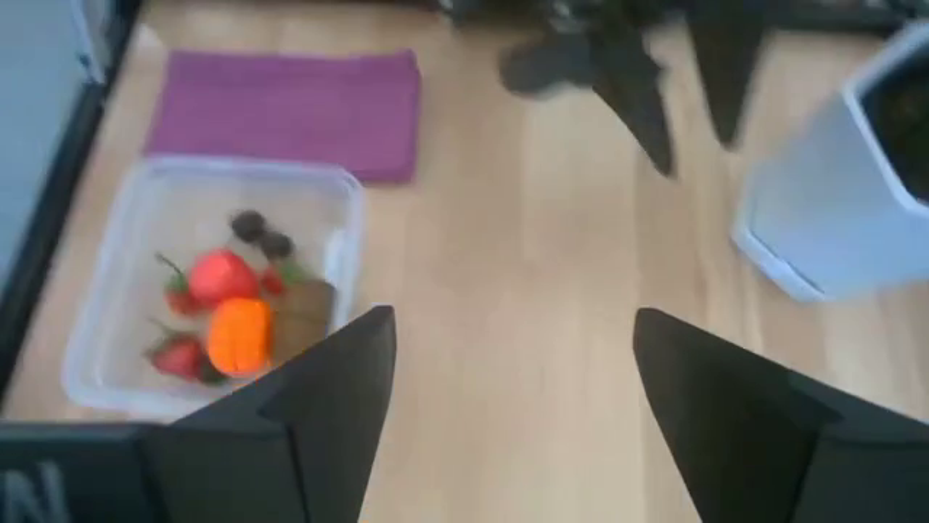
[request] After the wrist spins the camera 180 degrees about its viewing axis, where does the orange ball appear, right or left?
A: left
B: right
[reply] B
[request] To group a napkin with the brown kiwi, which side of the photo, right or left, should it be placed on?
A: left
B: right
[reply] A
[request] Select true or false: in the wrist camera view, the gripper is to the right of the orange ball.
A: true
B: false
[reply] A
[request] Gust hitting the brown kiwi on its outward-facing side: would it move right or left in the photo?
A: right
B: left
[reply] A
